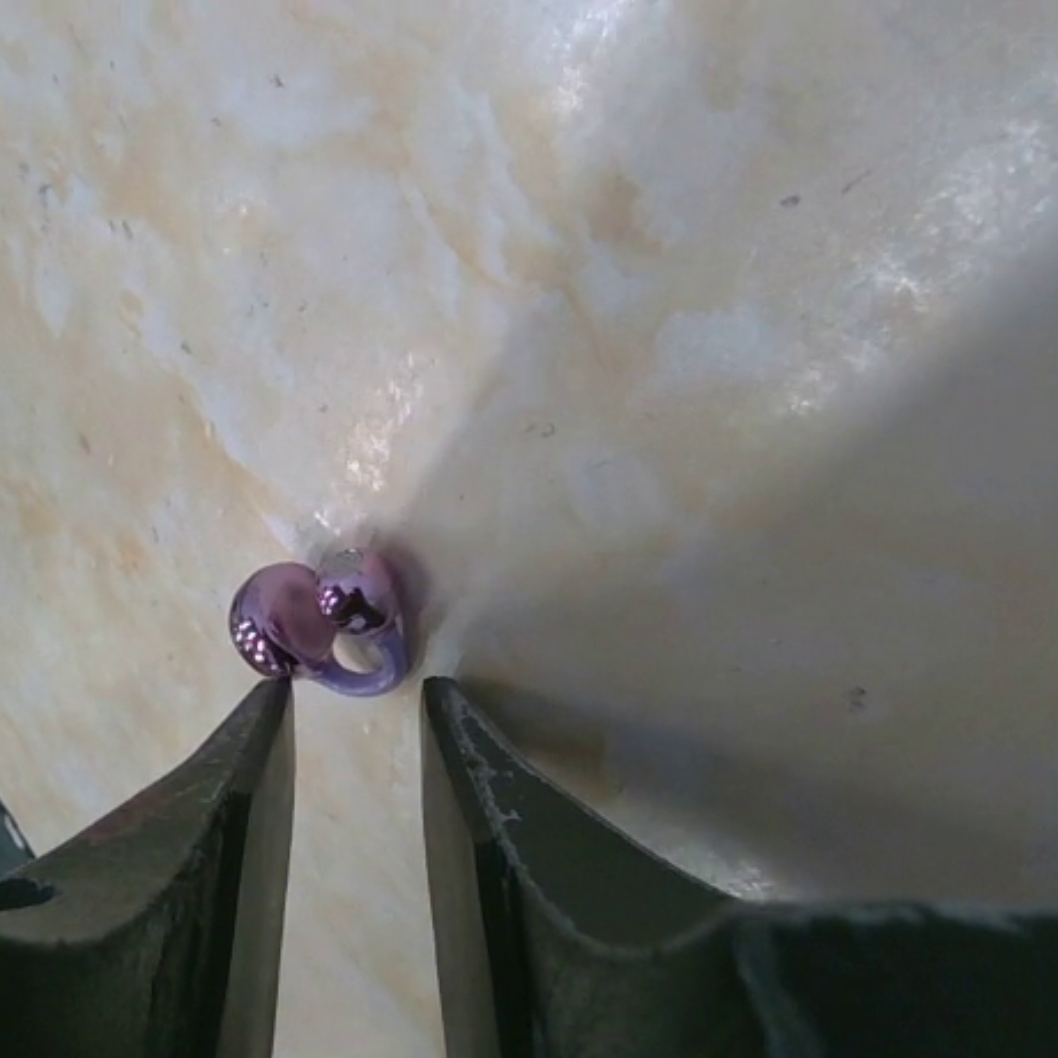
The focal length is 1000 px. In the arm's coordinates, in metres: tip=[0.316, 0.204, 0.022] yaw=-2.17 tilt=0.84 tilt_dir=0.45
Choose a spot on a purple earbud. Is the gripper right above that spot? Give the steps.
Purple earbud: pixel (295, 608)
Going straight down, the gripper lands at: (371, 689)
Offset right in the picture ~ -0.010 m
Offset up in the picture ~ 0.013 m
Picture right, in the arm's axes = (cos(yaw), sin(yaw)) = (cos(-2.17), sin(-2.17)) = (-0.564, -0.826)
Picture up, in the arm's axes = (-sin(yaw), cos(yaw)) = (0.826, -0.564)
Move = offset right * picture right + offset up * picture up = -0.010 * (-0.564, -0.826) + 0.013 * (0.826, -0.564) = (0.016, 0.001) m
Goal = tip + move = (0.316, 0.204) + (0.016, 0.001) = (0.332, 0.205) m
Length of the move = sqrt(0.016**2 + 0.001**2) = 0.016 m
Lined up (within 0.02 m)? 0.016 < 0.02, so yes
